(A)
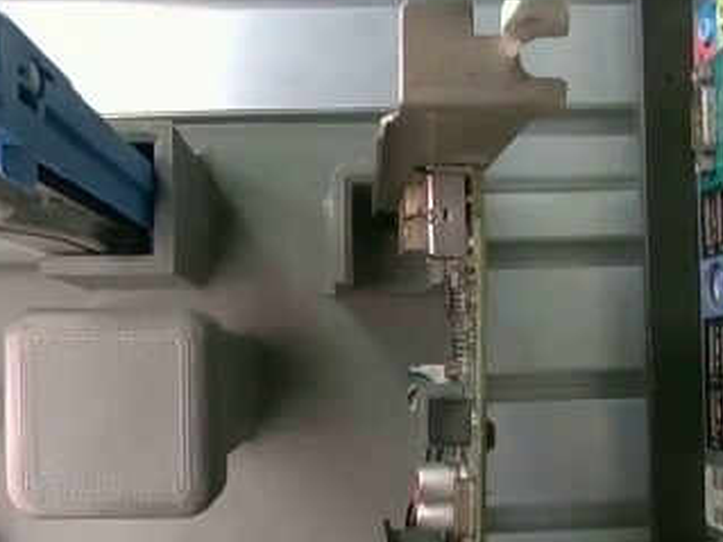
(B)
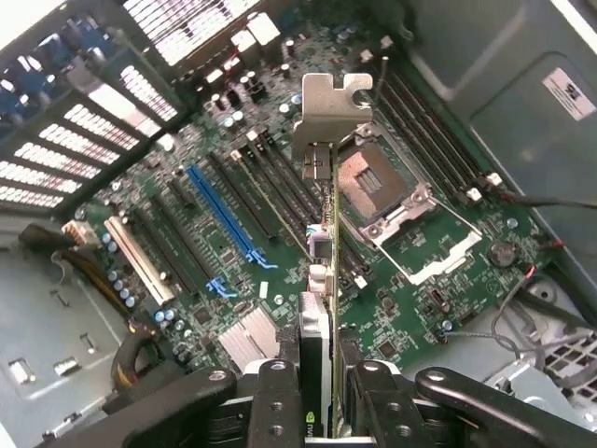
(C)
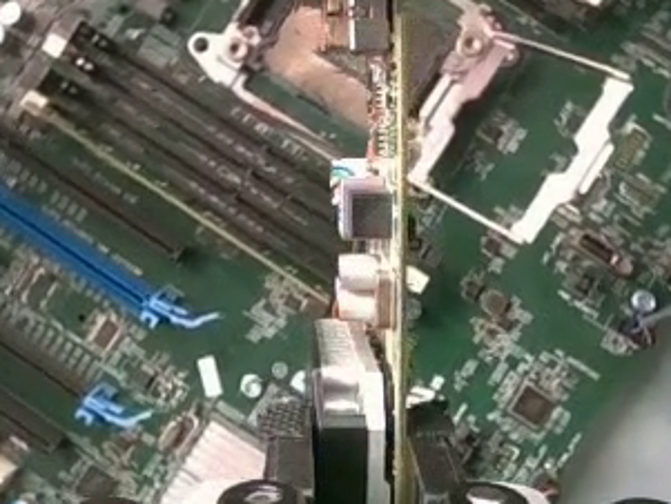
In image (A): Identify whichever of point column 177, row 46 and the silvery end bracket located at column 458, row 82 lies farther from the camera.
point column 177, row 46
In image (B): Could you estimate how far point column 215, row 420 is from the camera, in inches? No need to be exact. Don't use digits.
four inches
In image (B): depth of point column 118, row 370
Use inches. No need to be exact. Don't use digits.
ten inches
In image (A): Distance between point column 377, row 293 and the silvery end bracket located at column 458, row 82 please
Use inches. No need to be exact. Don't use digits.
six inches
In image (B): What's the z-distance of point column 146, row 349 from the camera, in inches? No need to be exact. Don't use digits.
eleven inches
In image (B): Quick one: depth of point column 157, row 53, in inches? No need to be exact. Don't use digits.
ten inches
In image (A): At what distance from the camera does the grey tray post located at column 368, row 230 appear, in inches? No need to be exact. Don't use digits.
ten inches
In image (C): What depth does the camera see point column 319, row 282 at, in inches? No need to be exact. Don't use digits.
twelve inches
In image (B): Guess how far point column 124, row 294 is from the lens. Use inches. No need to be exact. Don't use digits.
twelve inches
